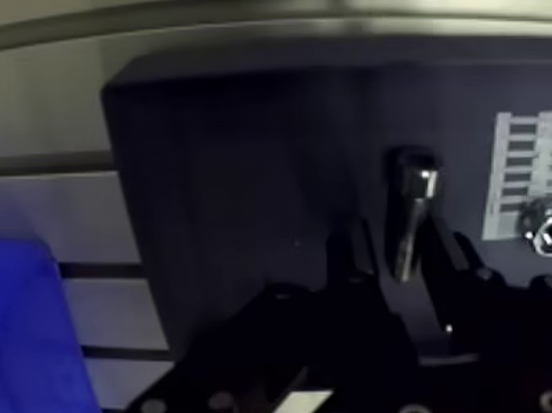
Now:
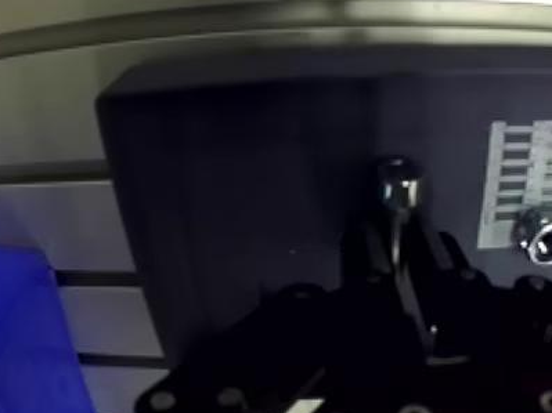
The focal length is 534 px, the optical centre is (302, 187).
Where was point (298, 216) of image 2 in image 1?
[302, 207]
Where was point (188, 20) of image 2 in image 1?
[193, 10]
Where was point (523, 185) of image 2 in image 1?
[528, 177]
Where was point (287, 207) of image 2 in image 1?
[291, 198]
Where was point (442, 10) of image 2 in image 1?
[446, 1]
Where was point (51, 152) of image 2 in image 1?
[55, 144]
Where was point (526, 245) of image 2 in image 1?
[531, 236]
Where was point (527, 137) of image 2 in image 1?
[533, 128]
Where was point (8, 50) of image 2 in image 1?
[12, 42]
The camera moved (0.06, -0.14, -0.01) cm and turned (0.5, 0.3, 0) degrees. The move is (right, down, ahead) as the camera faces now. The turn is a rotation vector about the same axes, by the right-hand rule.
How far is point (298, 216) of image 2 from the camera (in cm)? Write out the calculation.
Same point in image 1: (302, 207)
Lens distortion: small
Without the rotation = (302, 207) rotated by (-0.5, -0.3, 0) degrees = (299, 212)
Shift in y = 212 − 216 = -4 px, too small to triangulate
Depth ≈ 18.1 cm
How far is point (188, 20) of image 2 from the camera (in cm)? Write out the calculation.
Same point in image 1: (193, 10)
Lens distortion: too large to triangulate
Depth ≈ 15.8 cm
